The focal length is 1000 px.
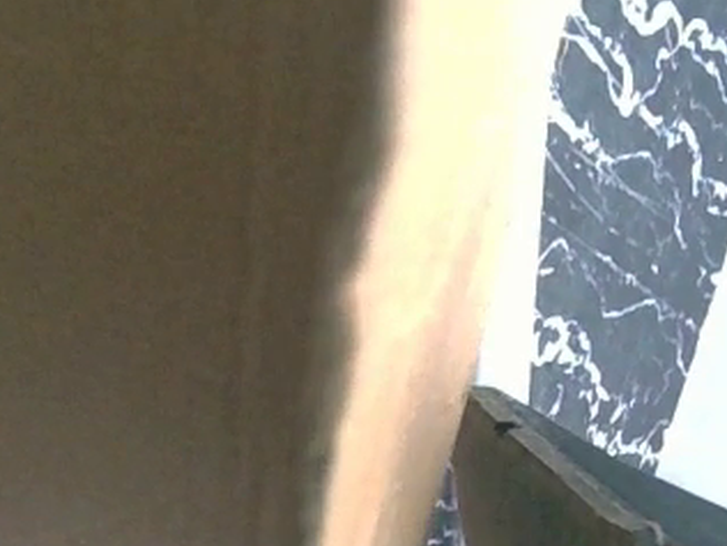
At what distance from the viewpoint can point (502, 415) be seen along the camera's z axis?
128 millimetres

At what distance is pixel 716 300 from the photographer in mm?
652

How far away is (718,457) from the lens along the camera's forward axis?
626 millimetres

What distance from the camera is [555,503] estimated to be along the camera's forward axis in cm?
10.6

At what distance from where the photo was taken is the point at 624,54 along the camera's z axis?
0.508 meters

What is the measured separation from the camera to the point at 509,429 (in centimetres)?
12.3

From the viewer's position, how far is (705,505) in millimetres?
99

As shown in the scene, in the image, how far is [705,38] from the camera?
57.0 centimetres

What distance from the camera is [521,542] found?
4.68 inches
